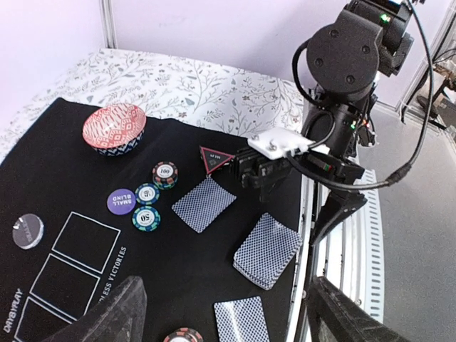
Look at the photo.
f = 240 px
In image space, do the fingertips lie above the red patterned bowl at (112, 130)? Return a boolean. False
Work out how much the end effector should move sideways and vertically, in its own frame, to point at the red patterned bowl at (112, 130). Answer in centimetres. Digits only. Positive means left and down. [22.1, 3.2]
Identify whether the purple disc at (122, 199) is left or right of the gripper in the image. left
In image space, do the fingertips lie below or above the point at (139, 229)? Below
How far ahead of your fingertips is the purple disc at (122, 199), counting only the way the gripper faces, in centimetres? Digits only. 23.6
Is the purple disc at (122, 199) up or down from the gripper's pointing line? down
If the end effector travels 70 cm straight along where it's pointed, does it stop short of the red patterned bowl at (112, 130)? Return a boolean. False
